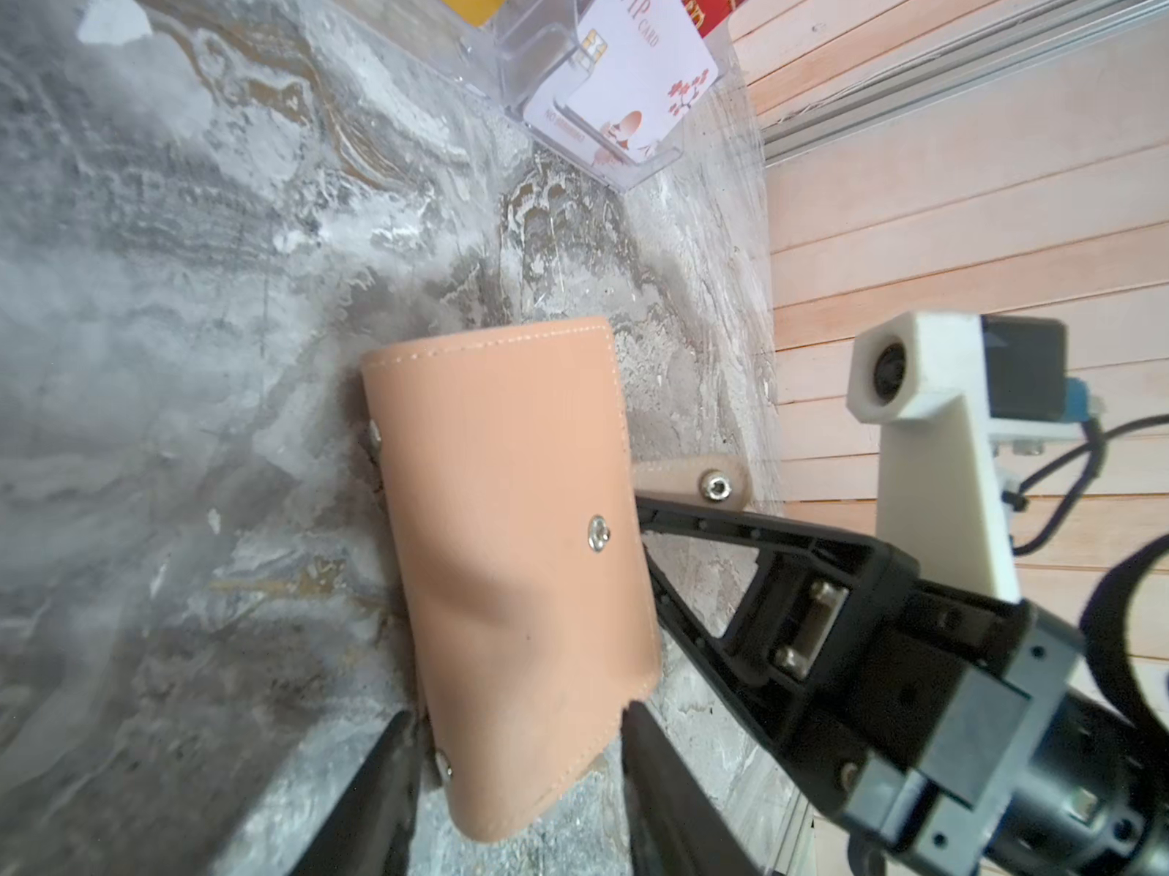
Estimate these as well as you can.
1. What's your best estimate of how long the tan cover at [496, 410] is in mm?
Around 103 millimetres.
2. I'd like the distance from the camera to the tan cover at [496, 410]. Report lengths in mm.
Around 108 millimetres.
